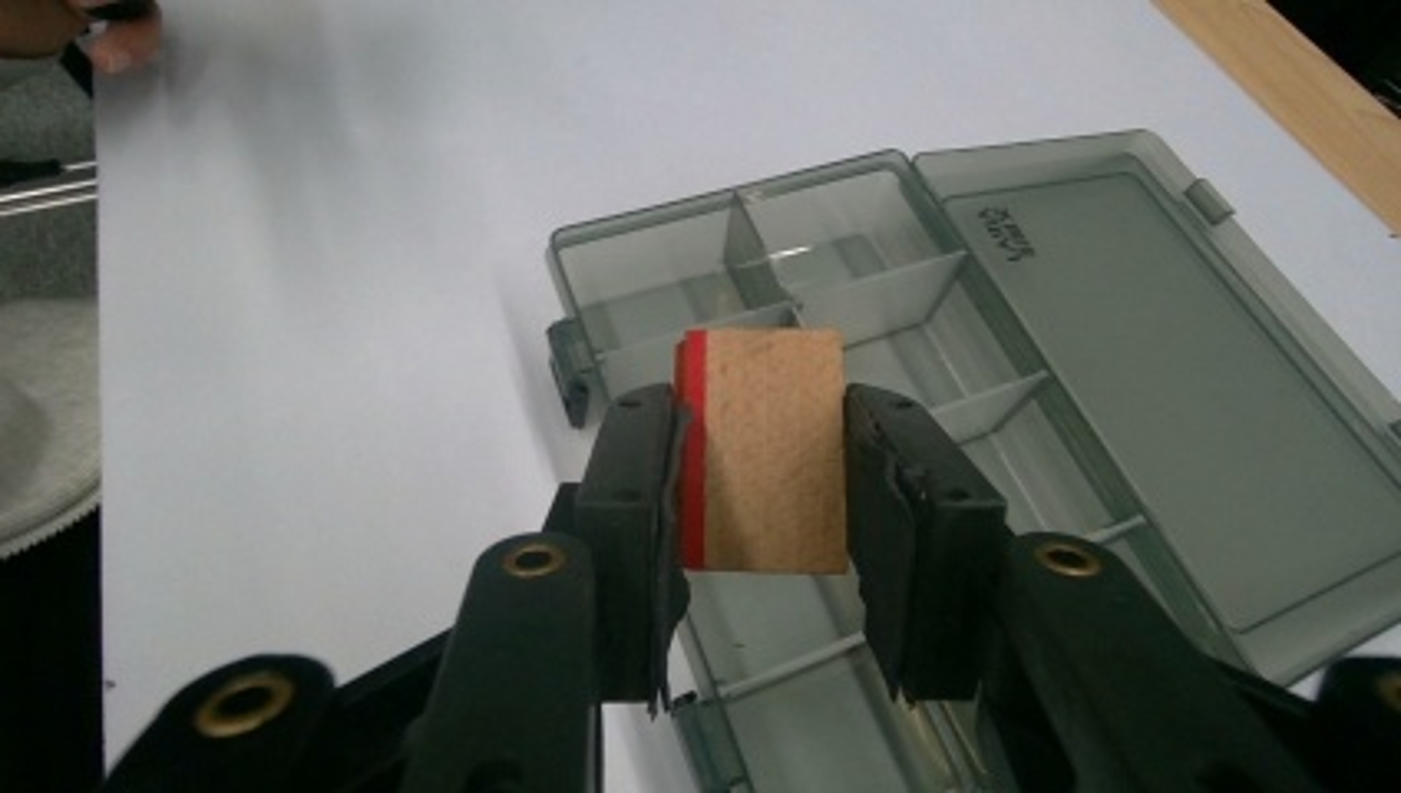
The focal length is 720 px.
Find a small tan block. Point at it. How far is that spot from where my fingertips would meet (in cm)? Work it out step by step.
Where the fingertips would meet: at (755, 451), depth: about 11.2 cm
Small tan block: at (768, 480), depth: about 8.8 cm
Forward = object depth - fingertip depth = 8.8 - 11.2 = -2.4 cm
Right of the fingertips: about 0.0 cm
Down from the fingertips: about 0.2 cm
Straight-line distance = sqrt(forward^2 + right^2 + down^2) = sqrt((-2.4)^2 + 0.0^2 + 0.2^2) = 2.4 cm
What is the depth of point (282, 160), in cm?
28.8
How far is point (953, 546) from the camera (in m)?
0.072
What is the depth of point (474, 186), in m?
0.288
